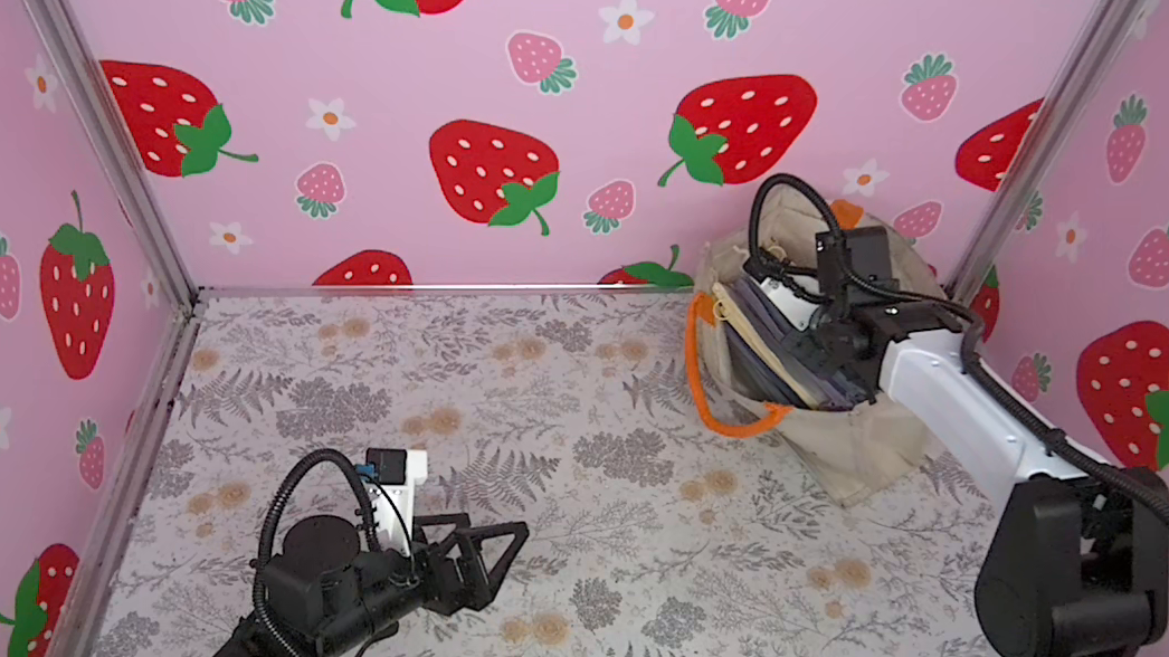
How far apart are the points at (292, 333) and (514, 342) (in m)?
0.326
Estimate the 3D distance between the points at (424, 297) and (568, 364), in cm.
25.1
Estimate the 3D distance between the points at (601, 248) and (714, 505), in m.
0.427
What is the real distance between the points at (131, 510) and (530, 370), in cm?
54.4
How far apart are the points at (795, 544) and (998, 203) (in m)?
0.581
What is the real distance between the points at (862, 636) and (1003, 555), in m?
0.419
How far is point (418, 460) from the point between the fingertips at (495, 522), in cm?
10.9
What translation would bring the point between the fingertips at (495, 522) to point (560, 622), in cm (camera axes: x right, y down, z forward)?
6.6, 13.9, 14.3
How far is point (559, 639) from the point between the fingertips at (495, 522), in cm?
21.2
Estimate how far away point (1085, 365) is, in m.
1.003
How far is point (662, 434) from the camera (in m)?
1.079
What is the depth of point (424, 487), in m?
1.027
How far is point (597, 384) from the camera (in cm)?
113.4
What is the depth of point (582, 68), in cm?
100.8
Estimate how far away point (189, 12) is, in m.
0.942
